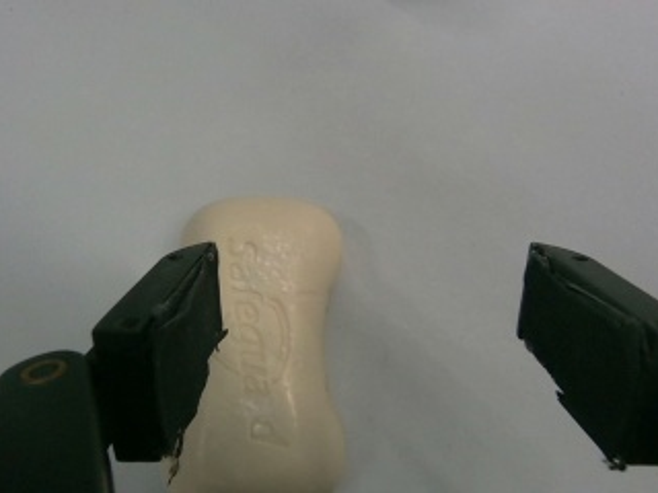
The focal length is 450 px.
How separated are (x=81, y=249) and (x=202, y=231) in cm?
5.6

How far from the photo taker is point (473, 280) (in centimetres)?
16.8

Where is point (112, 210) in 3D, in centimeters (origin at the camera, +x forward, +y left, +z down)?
(16.4, 7.9, -1.3)

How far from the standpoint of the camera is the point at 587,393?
0.075 meters

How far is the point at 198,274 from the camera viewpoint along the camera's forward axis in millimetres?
86

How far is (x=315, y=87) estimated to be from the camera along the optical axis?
18.5 cm

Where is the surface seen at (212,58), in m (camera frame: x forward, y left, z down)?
(0.185, 0.048, -0.078)

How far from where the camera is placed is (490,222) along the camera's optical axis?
175mm

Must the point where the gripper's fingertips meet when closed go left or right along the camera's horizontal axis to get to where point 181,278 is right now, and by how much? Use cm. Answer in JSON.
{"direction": "left", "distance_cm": 3.6}

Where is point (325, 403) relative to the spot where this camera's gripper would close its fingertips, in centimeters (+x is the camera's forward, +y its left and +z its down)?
(1.3, 1.1, 3.8)

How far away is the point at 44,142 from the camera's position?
0.553 feet

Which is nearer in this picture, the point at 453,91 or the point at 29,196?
the point at 29,196

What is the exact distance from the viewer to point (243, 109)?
17.9cm

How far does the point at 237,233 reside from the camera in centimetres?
13.1

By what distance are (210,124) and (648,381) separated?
0.161m

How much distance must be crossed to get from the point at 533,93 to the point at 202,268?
0.172m

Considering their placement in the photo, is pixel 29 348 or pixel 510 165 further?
pixel 510 165

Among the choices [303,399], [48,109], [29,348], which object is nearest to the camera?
[303,399]

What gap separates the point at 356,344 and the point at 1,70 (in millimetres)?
174

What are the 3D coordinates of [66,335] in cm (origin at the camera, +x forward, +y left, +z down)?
(15.0, 8.8, 3.0)

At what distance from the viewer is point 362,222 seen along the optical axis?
17.0cm

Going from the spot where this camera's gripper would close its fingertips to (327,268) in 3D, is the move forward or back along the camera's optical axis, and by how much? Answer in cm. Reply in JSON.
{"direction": "forward", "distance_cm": 2.5}

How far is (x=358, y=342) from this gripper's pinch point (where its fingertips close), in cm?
5.3

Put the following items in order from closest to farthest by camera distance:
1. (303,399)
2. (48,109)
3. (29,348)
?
(303,399), (29,348), (48,109)
